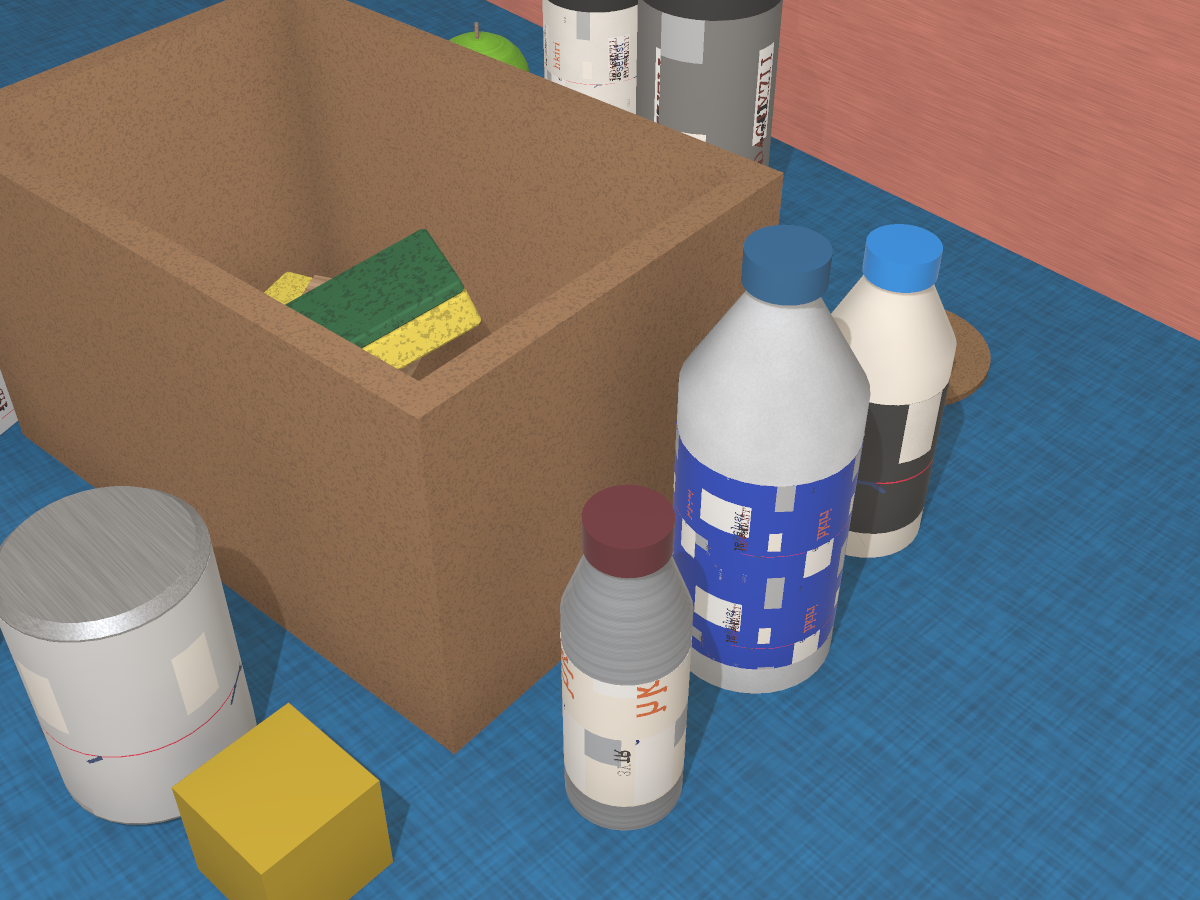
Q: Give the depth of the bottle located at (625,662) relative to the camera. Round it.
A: About 0.46m.
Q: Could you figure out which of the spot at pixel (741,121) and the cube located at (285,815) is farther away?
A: The spot at pixel (741,121).
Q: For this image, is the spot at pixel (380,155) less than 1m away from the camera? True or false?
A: True.
